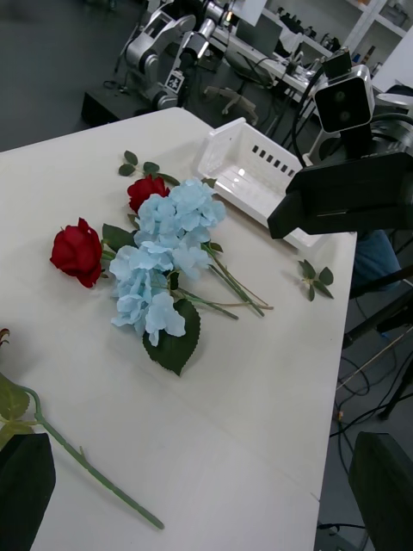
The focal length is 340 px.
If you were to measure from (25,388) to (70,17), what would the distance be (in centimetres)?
456.9

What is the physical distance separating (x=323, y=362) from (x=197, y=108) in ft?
10.887

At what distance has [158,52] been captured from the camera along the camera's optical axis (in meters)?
1.944

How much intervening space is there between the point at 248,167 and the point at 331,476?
4.115 feet

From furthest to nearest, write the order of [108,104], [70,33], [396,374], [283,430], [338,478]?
[70,33]
[108,104]
[396,374]
[338,478]
[283,430]

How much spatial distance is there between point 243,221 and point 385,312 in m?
0.776

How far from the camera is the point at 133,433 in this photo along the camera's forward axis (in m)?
0.389

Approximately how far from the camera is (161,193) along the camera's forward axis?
647 mm

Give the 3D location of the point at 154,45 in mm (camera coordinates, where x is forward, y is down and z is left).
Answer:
(1898, -1312, 285)

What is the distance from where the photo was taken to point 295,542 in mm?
386

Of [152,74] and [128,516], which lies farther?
[152,74]

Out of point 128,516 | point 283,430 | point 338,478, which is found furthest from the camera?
point 338,478

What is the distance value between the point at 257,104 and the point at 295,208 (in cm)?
430.7

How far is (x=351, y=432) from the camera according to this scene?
1.532 metres

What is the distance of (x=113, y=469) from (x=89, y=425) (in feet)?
0.175

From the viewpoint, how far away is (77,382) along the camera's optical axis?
400 mm

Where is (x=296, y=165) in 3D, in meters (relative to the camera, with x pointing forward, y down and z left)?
(0.943, -0.309, -0.257)

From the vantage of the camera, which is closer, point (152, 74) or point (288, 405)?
point (288, 405)

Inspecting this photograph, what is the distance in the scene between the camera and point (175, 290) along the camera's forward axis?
52.6 centimetres

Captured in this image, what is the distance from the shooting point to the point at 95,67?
3052 mm

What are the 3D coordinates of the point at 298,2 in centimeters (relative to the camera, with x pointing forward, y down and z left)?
(459.7, -377.6, -129.9)

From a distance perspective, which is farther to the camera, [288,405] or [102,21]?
[102,21]

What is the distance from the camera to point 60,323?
44.0 centimetres
